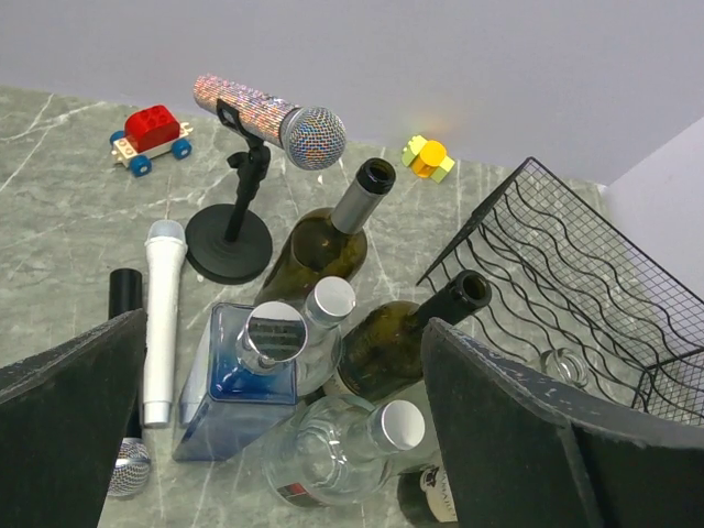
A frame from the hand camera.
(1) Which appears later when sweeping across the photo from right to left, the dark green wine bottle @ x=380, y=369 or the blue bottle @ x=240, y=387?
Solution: The blue bottle
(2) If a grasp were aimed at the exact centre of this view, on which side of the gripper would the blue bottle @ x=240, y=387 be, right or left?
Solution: Left
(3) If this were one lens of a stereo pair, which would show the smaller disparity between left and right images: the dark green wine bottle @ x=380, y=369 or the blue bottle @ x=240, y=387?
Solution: The dark green wine bottle
